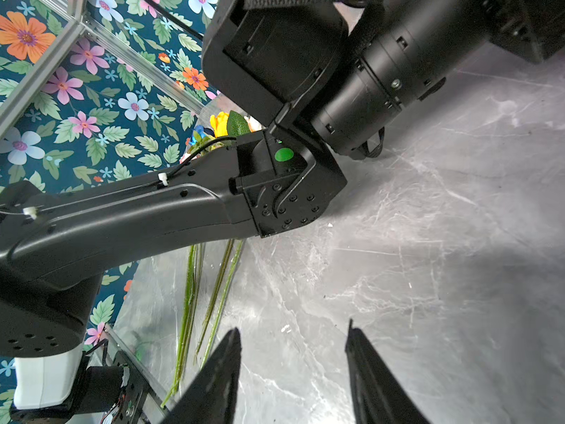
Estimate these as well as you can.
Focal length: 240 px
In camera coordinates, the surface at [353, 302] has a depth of 212 millimeters.
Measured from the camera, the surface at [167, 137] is 872 millimeters away.
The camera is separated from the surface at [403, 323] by 179 millimeters.
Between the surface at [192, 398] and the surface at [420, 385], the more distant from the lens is the surface at [420, 385].
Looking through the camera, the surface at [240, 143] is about 196 millimeters away.
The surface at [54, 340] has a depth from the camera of 210 millimeters.
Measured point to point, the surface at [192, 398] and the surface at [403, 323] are 167 millimeters apart.
